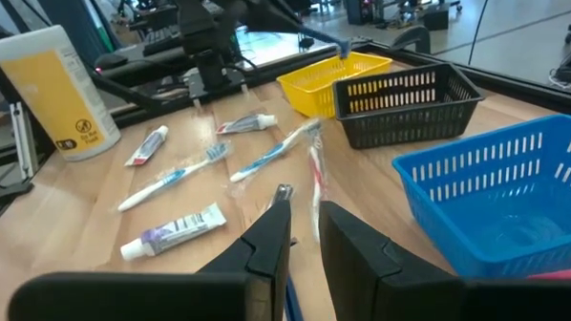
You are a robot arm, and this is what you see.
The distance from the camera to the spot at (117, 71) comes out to 89.2 centimeters.
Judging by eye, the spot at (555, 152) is 25.8 centimeters from the camera.
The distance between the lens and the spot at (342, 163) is 36.9 centimeters.
